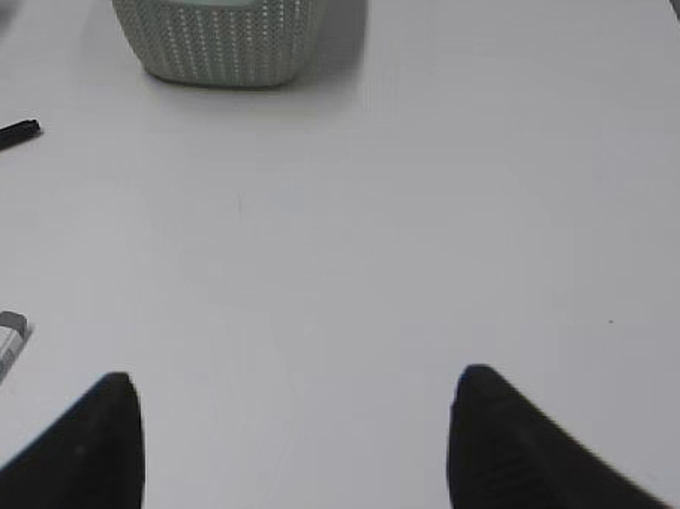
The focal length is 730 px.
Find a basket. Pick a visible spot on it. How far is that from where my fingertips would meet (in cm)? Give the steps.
Where the fingertips would meet: at (300, 427), depth ≈ 12.1 cm
Basket: at (211, 12), depth ≈ 46.6 cm
Ahead = object depth - fingertip depth = 46.6 - 12.1 = 34.5 cm
Right of the fingertips ≈ -5.9 cm
Down from the fingertips ≈ -19.0 cm
Distance = √(ahead² + right² + down²) = √(34.5² + (-5.9)² + (-19.0)²) = 39.8 cm
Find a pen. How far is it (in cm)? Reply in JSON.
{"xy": [20, 132], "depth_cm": 49.0}
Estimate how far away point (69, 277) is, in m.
0.426
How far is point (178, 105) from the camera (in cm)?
51.9
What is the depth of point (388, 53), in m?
0.556
